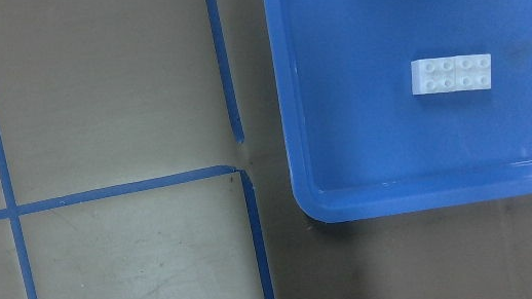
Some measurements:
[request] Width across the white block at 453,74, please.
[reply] ~31 mm.
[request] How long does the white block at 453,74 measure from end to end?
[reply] ~68 mm.
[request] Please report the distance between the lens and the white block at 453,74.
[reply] ~437 mm.
